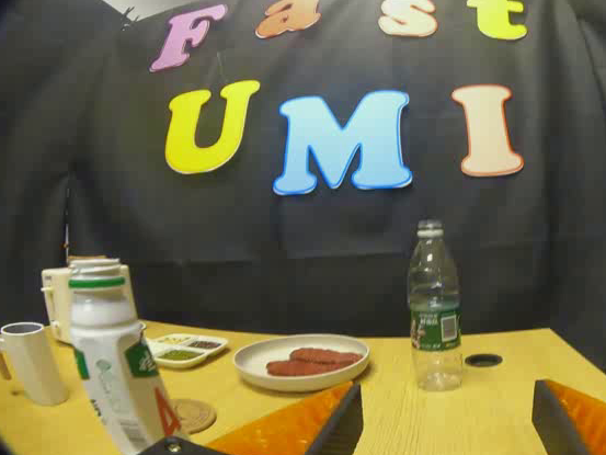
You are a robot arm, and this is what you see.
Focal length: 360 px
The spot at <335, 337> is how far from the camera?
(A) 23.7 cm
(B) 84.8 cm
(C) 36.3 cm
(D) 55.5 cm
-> D
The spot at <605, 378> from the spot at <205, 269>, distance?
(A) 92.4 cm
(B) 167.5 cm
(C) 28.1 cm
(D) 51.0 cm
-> A
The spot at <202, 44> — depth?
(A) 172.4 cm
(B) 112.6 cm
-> B
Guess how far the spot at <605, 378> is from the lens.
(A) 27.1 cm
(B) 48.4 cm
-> A
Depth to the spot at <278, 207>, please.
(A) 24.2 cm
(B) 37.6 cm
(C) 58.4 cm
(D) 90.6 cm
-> D
